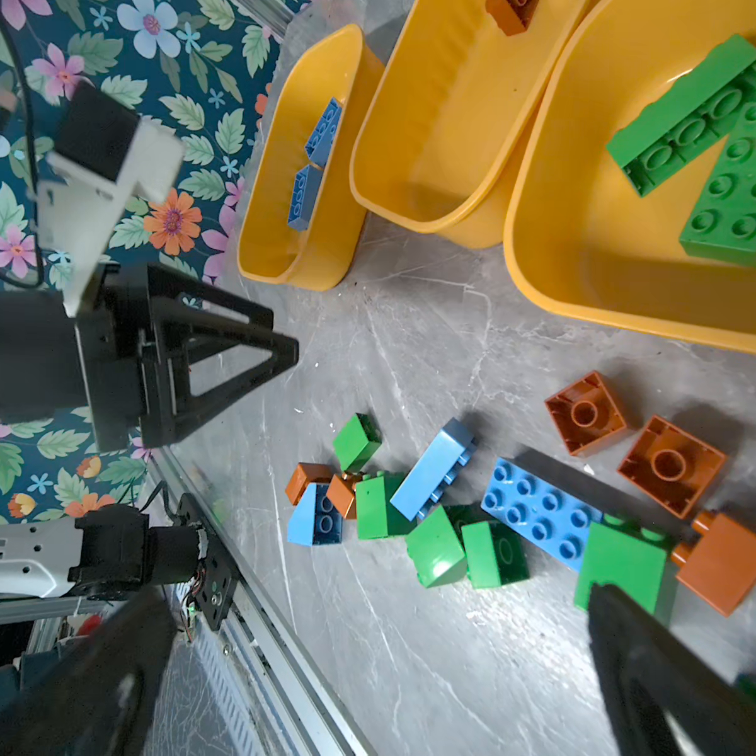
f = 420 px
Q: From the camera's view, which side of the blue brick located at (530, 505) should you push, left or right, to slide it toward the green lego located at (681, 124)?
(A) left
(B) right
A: A
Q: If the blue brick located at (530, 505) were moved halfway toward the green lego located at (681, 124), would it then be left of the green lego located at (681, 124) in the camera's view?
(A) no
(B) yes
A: B
